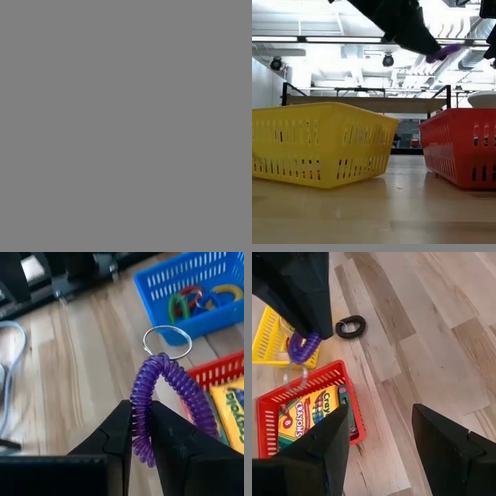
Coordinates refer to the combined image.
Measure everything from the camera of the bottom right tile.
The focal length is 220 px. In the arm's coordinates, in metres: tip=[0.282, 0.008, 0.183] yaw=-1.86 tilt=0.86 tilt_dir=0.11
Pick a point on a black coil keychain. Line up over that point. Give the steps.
Black coil keychain: pixel (350, 326)
Where the gripper would land: (439, 448)
Offset right in the image ~ -0.121 m
Offset up in the image ~ 0.209 m
Image right, in the arm's axes = (cos(yaw), sin(yaw)) = (cos(-1.86), sin(-1.86)) = (-0.285, -0.958)
Image up, in the arm's axes = (-sin(yaw), cos(yaw)) = (0.958, -0.285)
Move = offset right * image right + offset up * image up = -0.121 * (-0.285, -0.958) + 0.209 * (0.958, -0.285) = (0.235, 0.056) m
New position = tip + move = (0.282, 0.008) + (0.235, 0.056) = (0.517, 0.064) m
Distance to move = sqrt(0.235**2 + 0.056**2) = 0.242 m
Already lined up (within 0.02 m)? 0.242 >= 0.02, so no
